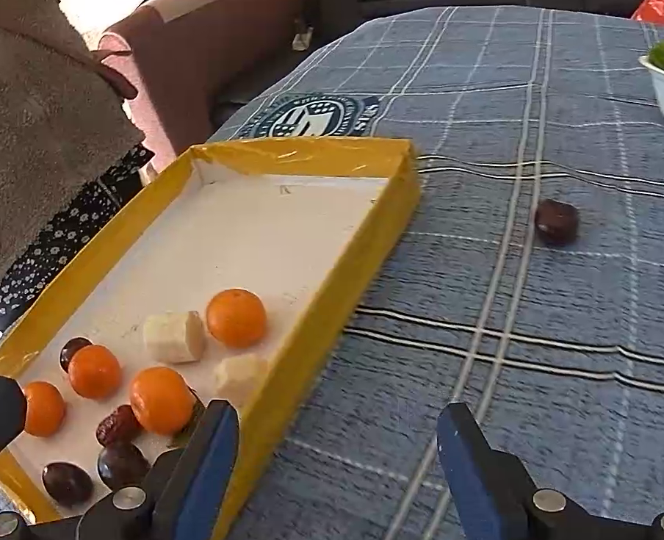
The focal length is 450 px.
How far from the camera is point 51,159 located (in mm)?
489

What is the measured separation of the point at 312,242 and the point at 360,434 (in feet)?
0.493

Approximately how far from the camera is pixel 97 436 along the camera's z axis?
0.220 metres

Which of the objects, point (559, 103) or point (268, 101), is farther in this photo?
point (268, 101)

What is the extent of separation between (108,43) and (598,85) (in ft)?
4.305

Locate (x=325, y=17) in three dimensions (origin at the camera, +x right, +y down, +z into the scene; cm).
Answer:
(-2.8, -96.6, 153.2)

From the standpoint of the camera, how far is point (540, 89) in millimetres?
388

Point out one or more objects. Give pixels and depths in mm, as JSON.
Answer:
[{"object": "tablecloth", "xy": [637, 411], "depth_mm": 163}]

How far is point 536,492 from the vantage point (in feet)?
0.249

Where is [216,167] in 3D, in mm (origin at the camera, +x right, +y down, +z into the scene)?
(-109, -97, 409)

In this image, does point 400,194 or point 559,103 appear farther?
point 559,103

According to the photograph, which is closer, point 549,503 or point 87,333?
point 549,503

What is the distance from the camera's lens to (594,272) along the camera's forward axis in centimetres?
22.6

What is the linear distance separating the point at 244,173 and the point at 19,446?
11.65 inches

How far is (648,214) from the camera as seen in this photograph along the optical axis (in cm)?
24.1

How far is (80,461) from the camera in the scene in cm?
22.5

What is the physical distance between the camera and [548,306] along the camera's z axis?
0.222 metres

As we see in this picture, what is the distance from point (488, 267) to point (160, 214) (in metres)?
0.289
